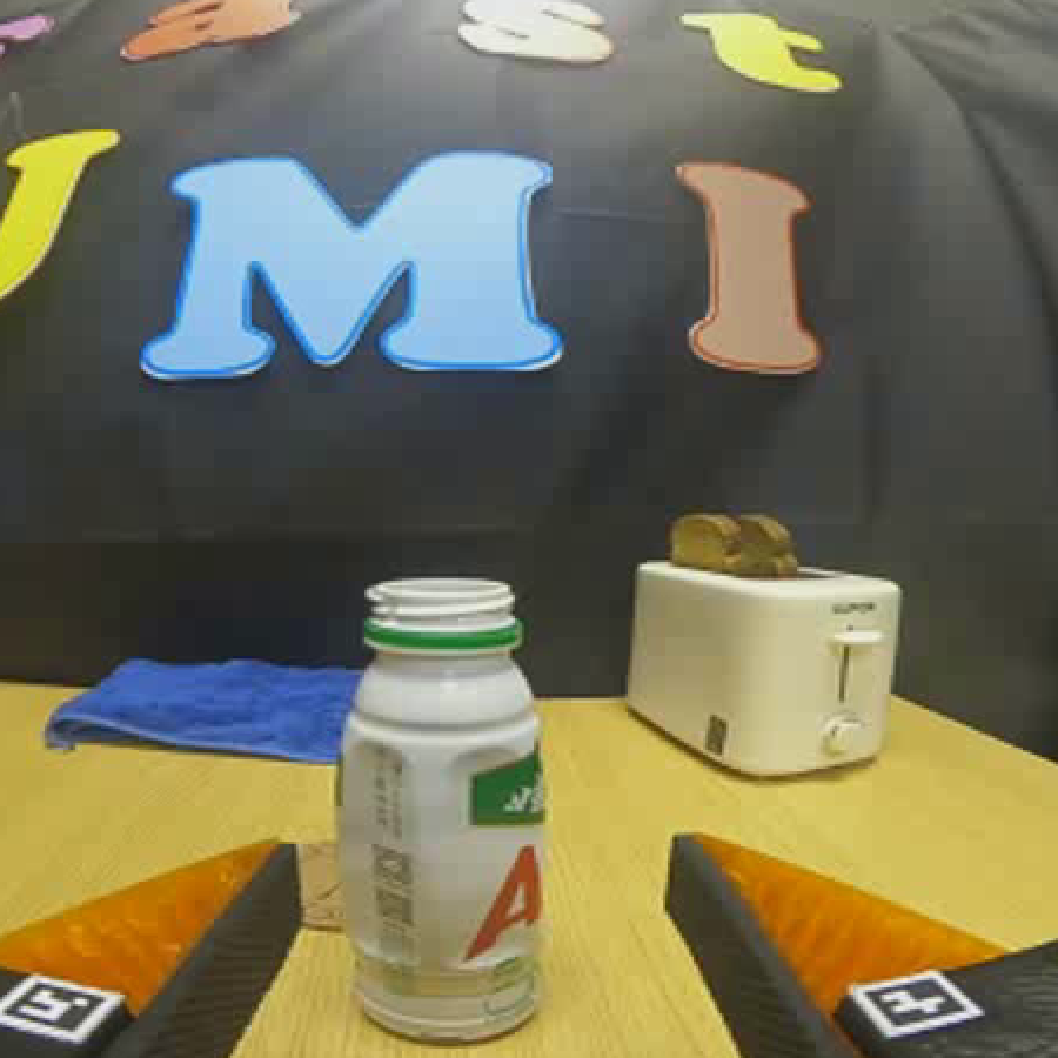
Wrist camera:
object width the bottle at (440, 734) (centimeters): 4.9
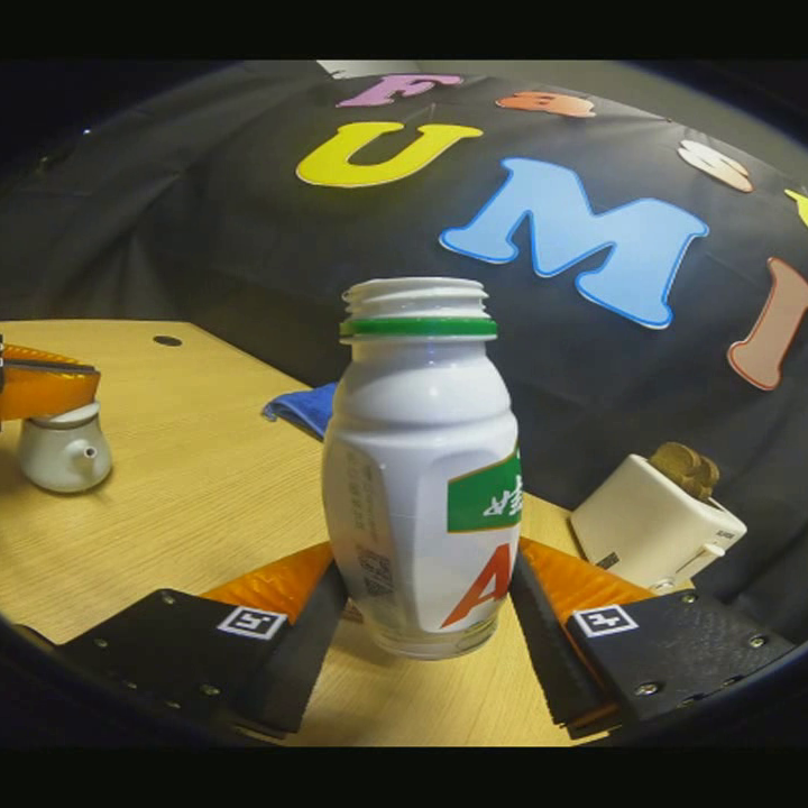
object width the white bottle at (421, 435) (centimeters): 5.1
